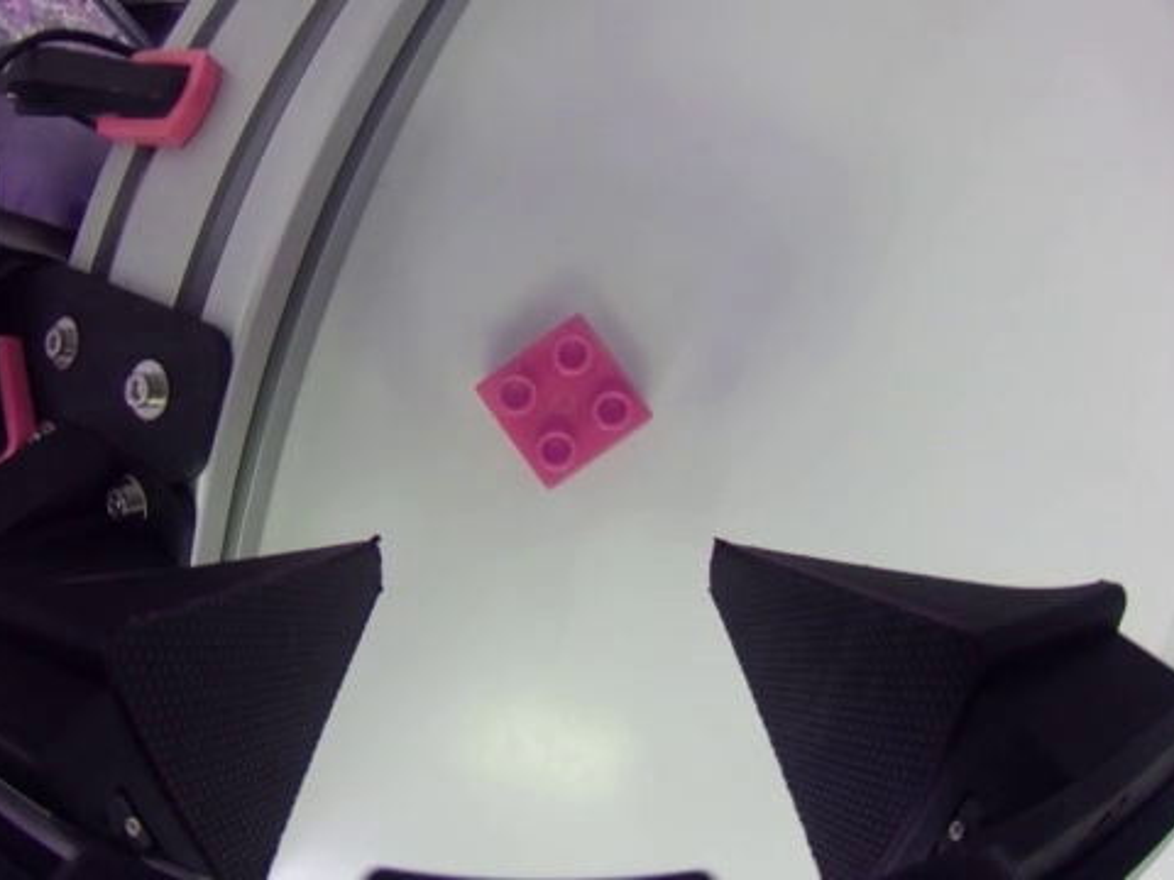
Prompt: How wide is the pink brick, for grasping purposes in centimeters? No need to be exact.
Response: Around 3 centimeters

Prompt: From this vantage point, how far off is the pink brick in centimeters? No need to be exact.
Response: Around 13 centimeters

